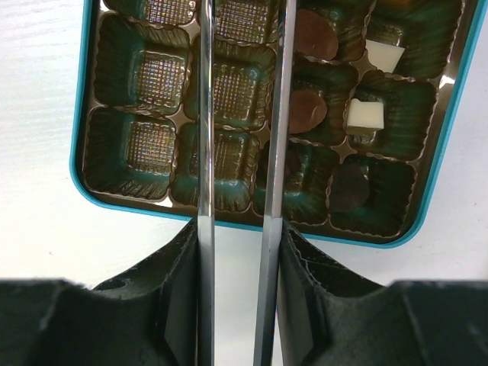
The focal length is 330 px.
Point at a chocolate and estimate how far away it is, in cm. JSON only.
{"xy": [308, 108], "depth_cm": 18.5}
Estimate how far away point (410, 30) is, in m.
0.18
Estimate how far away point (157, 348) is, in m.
0.06
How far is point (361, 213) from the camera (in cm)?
19.5
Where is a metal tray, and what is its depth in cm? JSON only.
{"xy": [136, 126], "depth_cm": 20.4}
